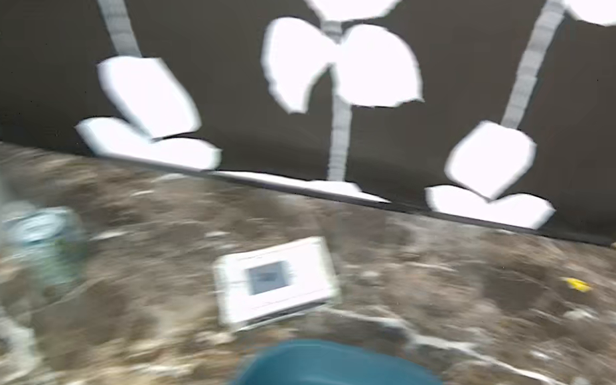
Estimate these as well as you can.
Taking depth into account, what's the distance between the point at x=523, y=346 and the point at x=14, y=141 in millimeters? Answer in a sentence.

It's about 597 mm.

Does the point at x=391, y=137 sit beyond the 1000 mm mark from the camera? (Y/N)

N.

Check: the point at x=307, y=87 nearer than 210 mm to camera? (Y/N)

N.

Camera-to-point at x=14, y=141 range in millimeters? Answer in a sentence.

It's roughly 610 mm from the lens.

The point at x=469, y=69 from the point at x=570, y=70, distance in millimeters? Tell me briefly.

approx 91 mm

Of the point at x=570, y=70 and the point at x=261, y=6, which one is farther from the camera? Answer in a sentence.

The point at x=261, y=6 is the farther one.

